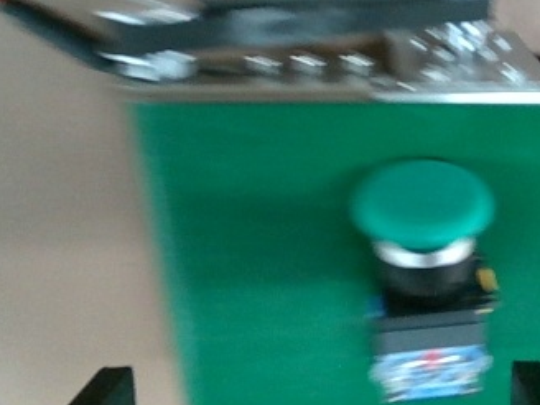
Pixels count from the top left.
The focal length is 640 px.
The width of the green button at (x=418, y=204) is 28 mm.
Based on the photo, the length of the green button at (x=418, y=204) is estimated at 44 mm.
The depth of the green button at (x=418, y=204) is 195 mm.
